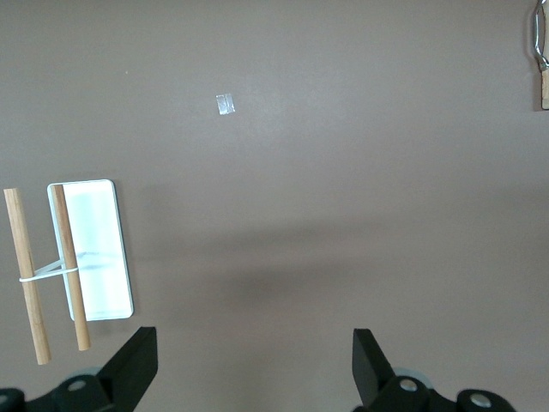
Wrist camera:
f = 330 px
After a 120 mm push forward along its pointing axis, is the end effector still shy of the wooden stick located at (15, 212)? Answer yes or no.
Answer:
Yes
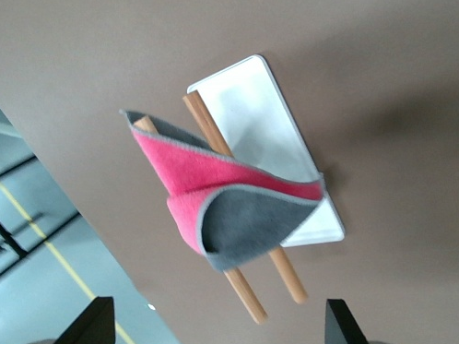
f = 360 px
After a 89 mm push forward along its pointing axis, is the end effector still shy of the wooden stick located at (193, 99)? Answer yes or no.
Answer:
Yes
